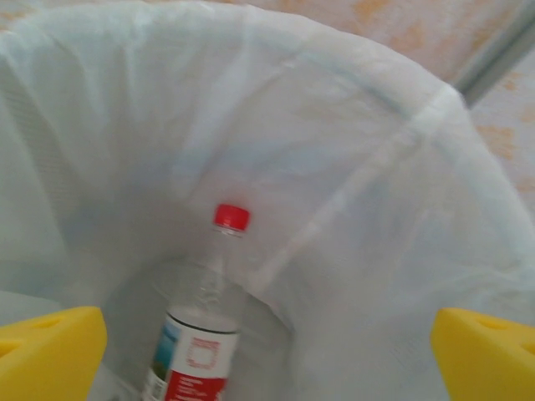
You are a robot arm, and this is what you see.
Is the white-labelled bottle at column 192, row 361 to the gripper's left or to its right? From what I can see, left.
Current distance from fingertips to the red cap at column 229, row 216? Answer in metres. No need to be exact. 0.19 metres from the fingertips.
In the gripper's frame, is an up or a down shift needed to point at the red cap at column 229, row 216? You'd move down.
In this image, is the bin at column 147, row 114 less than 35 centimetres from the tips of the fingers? yes
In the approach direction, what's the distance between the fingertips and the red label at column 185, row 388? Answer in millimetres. 96 millimetres from the fingertips.
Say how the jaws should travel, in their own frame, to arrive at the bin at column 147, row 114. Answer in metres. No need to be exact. You'd move 0.07 metres left, 0.03 metres up and 0.13 metres forward.
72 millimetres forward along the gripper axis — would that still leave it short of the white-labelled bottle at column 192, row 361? yes
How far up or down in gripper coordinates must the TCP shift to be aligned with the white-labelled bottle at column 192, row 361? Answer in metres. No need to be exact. Go 0.15 metres down.
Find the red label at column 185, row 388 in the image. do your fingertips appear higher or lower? The fingertips are higher in the image.
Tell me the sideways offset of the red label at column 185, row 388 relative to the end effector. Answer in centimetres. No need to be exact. It comes to 6 centimetres left.
